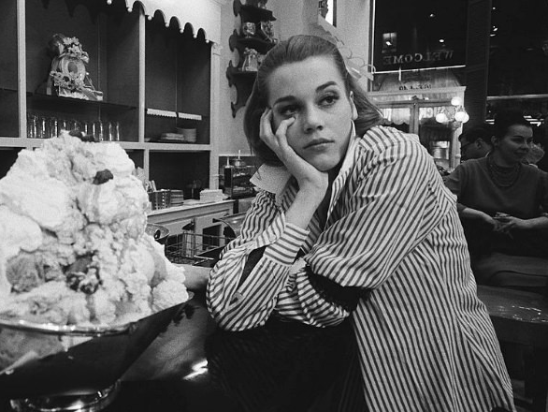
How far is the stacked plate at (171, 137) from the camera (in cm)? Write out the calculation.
Edge pixels: (160, 136), (184, 137)
Physical span ≈ 19.6 cm
Span in pixels = √((184 − 160)² + (137 − 136)²) = 24 px
Focal length ≈ 450 px
Depth = focal length × physical span / span in pixels = 450 × 19.6 / 24 = 367.5 cm
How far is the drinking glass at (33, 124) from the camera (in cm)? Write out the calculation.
Edge pixels: (32, 113), (32, 138)
Physical span ≈ 14.3 cm
Span in pixels = 138 − 113 = 25 px
Depth = focal length × physical span / span in pixels = 450 × 14.3 / 25 = 257.4 cm
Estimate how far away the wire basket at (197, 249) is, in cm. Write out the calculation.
Edge pixels: (164, 242), (223, 248)
Physical span ≈ 28.9 cm
Span in pixels = √((223 − 164)² + (248 − 242)²) = 59 px
Depth = focal length × physical span / span in pixels = 450 × 28.9 / 59 = 220.4 cm
